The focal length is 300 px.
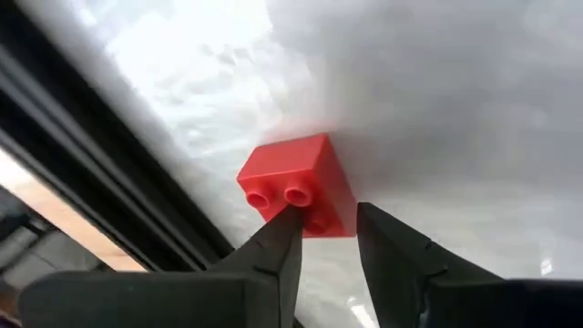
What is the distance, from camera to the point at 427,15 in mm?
73

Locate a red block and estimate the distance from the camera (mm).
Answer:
(296,182), 96 mm

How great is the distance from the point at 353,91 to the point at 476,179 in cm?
5.2

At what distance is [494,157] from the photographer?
0.092m

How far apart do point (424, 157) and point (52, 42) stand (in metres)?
0.147

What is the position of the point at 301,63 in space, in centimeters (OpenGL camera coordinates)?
(0.2, 3.2, -9.1)

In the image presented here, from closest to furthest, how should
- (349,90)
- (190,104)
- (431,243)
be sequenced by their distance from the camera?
(431,243), (349,90), (190,104)

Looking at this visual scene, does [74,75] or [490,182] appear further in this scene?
[74,75]

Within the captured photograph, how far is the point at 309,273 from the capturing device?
17.4cm

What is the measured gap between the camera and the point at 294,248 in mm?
84

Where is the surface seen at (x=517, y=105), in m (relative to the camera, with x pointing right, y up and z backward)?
(0.061, 0.017, -0.080)

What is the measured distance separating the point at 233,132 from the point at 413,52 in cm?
7.0

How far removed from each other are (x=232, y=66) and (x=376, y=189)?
70 mm

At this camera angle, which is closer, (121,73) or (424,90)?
(424,90)

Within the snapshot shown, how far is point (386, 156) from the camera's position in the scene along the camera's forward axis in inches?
4.08

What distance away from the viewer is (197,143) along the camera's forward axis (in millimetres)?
128

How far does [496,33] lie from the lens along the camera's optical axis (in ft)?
0.233

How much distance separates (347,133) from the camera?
4.04 inches
